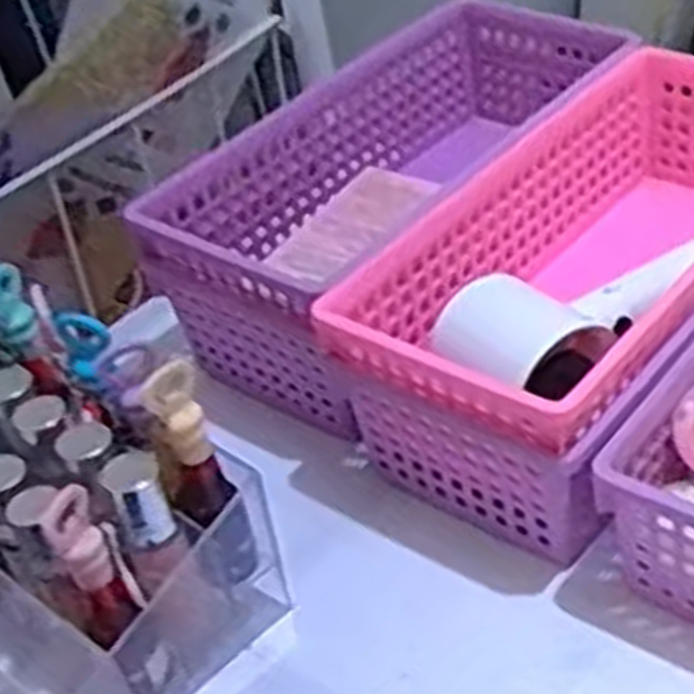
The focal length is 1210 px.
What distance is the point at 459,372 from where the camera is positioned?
425mm

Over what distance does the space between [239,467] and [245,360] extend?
125 mm

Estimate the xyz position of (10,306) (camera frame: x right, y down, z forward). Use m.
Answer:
(-0.116, -0.013, 0.442)

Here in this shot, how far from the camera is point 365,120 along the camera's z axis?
621 mm

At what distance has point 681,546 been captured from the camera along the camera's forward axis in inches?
15.71

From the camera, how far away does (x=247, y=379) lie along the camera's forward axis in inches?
21.66

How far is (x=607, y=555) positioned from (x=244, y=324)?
18.0 centimetres

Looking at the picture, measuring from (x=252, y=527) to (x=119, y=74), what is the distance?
0.299m

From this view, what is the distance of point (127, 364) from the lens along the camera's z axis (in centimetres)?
40.9

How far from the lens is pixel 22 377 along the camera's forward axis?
1.448ft

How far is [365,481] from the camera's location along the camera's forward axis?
1.668ft

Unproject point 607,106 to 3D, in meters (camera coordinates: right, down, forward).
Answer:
(0.123, -0.114, 0.567)

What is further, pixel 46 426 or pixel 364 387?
pixel 364 387

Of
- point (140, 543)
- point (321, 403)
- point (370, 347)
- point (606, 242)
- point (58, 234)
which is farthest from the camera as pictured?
point (58, 234)

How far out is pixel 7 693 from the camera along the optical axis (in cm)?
45.1

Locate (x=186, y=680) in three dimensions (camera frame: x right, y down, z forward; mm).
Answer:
(-56, 119, 433)

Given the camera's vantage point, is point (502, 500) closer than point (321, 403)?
Yes

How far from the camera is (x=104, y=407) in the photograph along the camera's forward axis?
41.6 cm

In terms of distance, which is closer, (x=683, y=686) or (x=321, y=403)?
(x=683, y=686)

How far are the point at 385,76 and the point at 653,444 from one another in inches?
10.78

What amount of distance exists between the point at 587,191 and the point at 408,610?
23.2 cm

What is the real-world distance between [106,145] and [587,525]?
35.4cm

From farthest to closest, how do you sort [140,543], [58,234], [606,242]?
[58,234] → [606,242] → [140,543]
